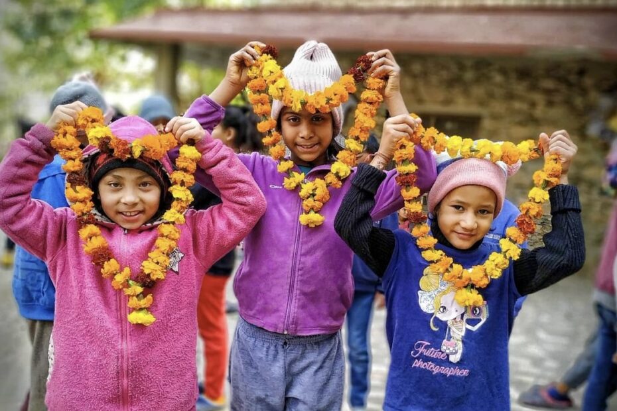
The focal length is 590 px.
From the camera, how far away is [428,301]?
235cm

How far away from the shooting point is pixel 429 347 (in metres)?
2.32

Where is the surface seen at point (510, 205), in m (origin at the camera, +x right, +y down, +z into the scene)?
(1.03, 0.00, 2.99)

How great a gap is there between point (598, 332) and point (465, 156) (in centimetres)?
223

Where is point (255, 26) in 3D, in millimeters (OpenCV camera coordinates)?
(-900, -3024, 9914)

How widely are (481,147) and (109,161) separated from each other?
1469mm

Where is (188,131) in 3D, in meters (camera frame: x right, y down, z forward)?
(-0.46, -0.29, 2.28)

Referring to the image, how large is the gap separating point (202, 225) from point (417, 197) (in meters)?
0.89

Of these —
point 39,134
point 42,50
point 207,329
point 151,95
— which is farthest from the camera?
point 42,50

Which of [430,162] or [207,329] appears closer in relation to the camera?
[430,162]

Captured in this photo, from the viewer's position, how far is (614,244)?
388 centimetres

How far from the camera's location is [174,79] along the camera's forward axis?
10.1 m

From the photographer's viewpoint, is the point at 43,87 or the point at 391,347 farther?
the point at 43,87

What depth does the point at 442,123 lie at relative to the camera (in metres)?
3.21

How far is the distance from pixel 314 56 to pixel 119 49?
47.9 feet

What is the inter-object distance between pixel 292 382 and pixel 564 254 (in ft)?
4.00

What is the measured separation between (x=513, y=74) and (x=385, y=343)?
5.53 metres

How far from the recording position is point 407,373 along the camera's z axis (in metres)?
2.35

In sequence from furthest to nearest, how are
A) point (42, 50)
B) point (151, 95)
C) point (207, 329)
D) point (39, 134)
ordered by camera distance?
point (42, 50)
point (151, 95)
point (207, 329)
point (39, 134)

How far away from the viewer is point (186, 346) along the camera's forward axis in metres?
2.34

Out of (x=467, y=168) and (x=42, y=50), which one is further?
(x=42, y=50)

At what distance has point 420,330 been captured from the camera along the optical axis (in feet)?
7.66

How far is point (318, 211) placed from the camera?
245 centimetres
